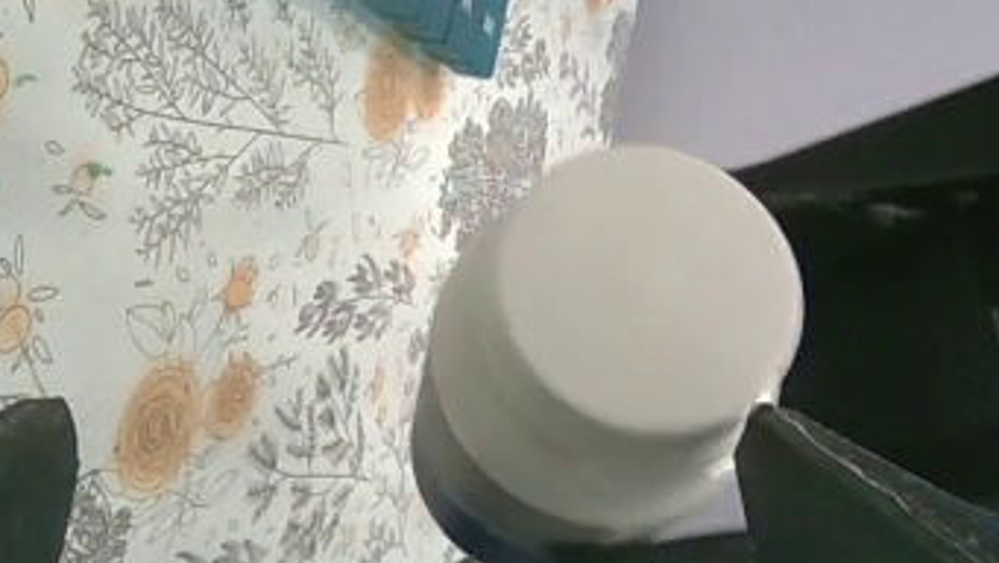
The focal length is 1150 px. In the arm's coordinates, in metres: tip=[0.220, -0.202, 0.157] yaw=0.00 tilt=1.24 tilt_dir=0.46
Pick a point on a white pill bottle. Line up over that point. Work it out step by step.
White pill bottle: pixel (619, 324)
Going straight down, the gripper lands at: (406, 431)
Error right in the picture ≈ 0.007 m
Error up in the picture ≈ 0.017 m
Picture right, in the arm's axes = (cos(yaw), sin(yaw)) = (cos(0.00), sin(0.00)) = (1.000, 0.000)
Picture up, in the arm's axes = (-sin(yaw), cos(yaw)) = (0.000, 1.000)
Move = error right * picture right + error up * picture up = 0.007 * (1.000, 0.000) + 0.017 * (0.000, 1.000) = (0.007, 0.017) m
Goal = tip + move = (0.220, -0.202) + (0.007, 0.017) = (0.227, -0.185) m
Distance to move = sqrt(0.007^2 + 0.017^2) = 0.018 m
Lined up already (within 0.02 m)? 0.018 < 0.02, so yes
